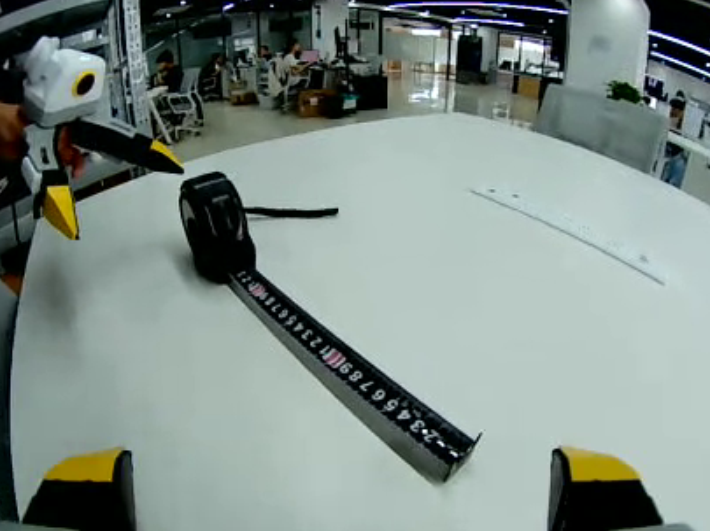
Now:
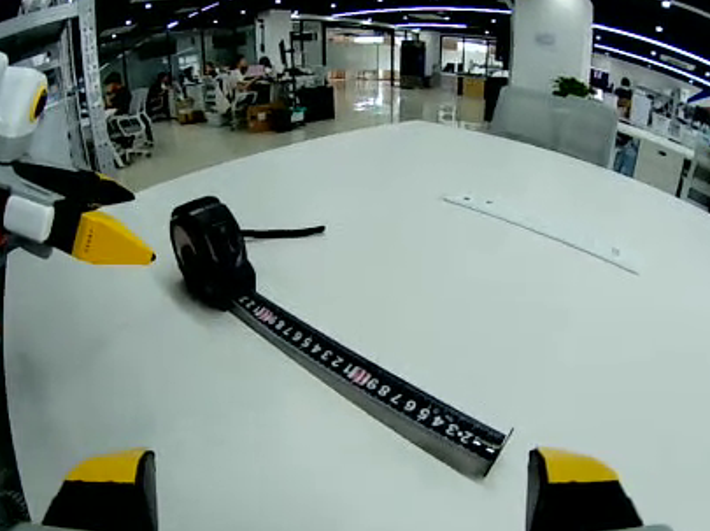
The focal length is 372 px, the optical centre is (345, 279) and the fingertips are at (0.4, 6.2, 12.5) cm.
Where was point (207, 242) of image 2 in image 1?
[208, 215]
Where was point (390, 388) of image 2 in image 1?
[361, 374]
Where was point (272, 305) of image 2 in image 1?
[265, 281]
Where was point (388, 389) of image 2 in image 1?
[359, 375]
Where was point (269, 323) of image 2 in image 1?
[259, 298]
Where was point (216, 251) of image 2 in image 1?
[216, 225]
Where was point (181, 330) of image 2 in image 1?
[181, 301]
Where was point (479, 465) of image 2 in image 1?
[438, 468]
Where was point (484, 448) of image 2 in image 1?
[448, 451]
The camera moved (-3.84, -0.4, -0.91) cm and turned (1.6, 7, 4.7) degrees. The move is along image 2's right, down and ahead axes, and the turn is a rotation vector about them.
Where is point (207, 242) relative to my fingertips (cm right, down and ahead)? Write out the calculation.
Match in image 1: (208, 215)
Lens distortion: small
With the camera's turn undone = (208, 215) rotated by (-1.6, -7, -4.7) degrees = (150, 236)
Parallax in x = 150 - 207 = -57 px
Pixels from centre = 150 - 345 = -195 px
Depth = (focal length * move right - pixels from centre * move ahead) / parallax = (372 * (-3.84) - (-195) * (-0.91)) / (-57) = (-1428.48 - 177.45) / (-57) = -1605.93 / (-57) = 28.2 cm
Right of the camera ~ -11.0 cm
Down from the camera ~ -3.0 cm
From the fingertips = (right, down, depth) - fingertips = (-11.0, -3.0, 28.2) - (0.4, 6.2, 12.5) = (-11.4, -9.2, 15.7) cm
Would the fingertips close on that exact spot? no
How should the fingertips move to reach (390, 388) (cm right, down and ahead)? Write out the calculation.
Match in image 1: (361, 374)
Lens distortion: small
With the camera's turn undone = (361, 374) rotated by (-1.6, -7, -4.7) degrees = (324, 385)
Parallax in x = 324 - 390 = -66 px
Pixels from centre = 324 - 345 = -21 px
Depth = (focal length * move right - pixels from centre * move ahead) / parallax = (372 * (-3.84) - (-21) * (-0.91)) / (-66) = (-1428.48 - 19.11) / (-66) = -1447.59 / (-66) = 21.9 cm
Right of the camera ~ 2.8 cm
Down from the camera ~ 6.7 cm
From the fingertips = (right, down, depth) - fingertips = (2.8, 6.7, 21.9) - (0.4, 6.2, 12.5) = (2.4, 0.5, 9.4) cm
Would the fingertips close on that exact spot? no
